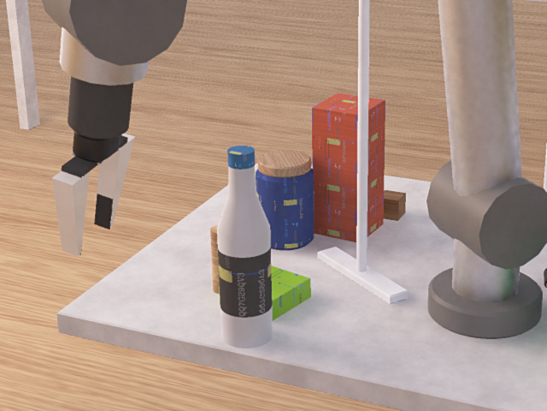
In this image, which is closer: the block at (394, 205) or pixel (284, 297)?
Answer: pixel (284, 297)
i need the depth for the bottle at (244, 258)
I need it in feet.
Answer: about 4.2ft
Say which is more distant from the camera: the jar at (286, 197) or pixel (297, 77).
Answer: pixel (297, 77)
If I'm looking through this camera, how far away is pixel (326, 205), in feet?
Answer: about 5.2ft
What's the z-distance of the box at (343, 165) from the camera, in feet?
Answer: about 5.1ft
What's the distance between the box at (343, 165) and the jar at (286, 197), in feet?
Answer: about 0.3ft
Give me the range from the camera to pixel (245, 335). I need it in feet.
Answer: about 4.3ft
